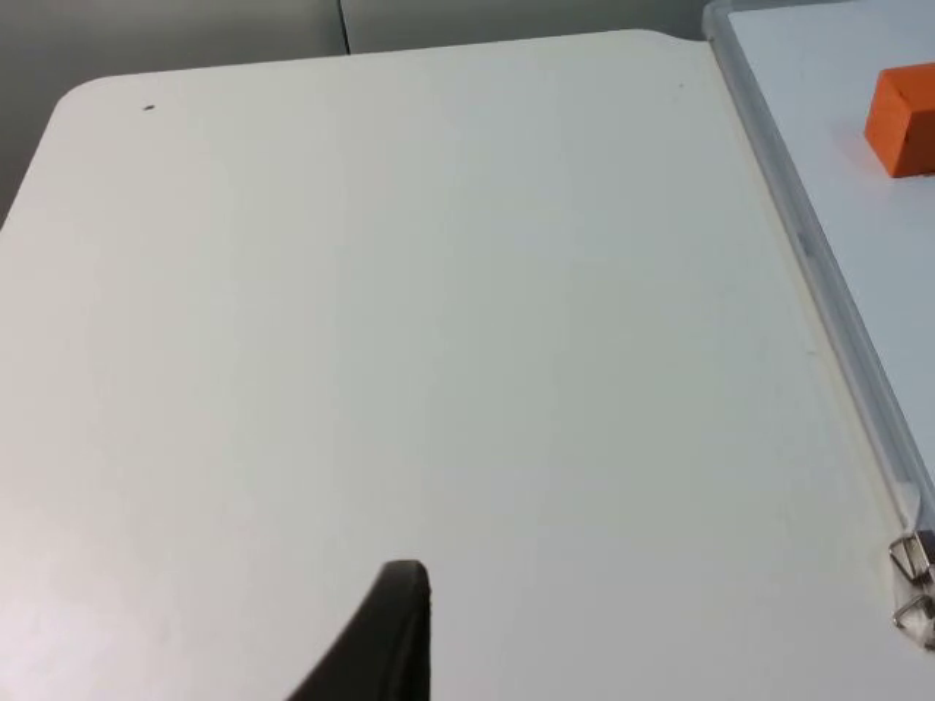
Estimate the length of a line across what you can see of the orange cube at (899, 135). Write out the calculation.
True span ~ 6.7 cm
Endpoints: (899, 67), (899, 175)
Span in the image = 175 - 67 = 108 px
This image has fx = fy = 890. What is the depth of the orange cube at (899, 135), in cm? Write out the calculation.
Distance from the camera = focal length * true span / span in the image = 890 * 6.7 / 108 = 55.2 cm
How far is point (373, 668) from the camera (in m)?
0.086
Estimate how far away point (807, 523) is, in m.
0.436
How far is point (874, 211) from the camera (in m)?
0.569
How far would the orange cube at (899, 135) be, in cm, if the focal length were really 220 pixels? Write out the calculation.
Distance from the camera = focal length * true span / span in the image = 220 * 6.7 / 108 = 13.6 cm
